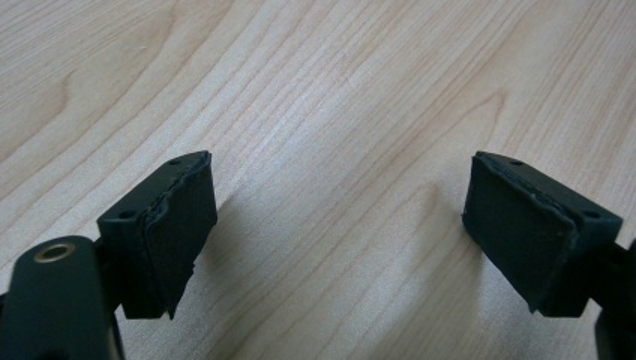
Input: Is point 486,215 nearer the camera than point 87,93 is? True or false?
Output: True
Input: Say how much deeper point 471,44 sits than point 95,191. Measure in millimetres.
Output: 28 mm
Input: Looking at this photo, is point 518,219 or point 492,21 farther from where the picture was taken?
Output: Point 492,21
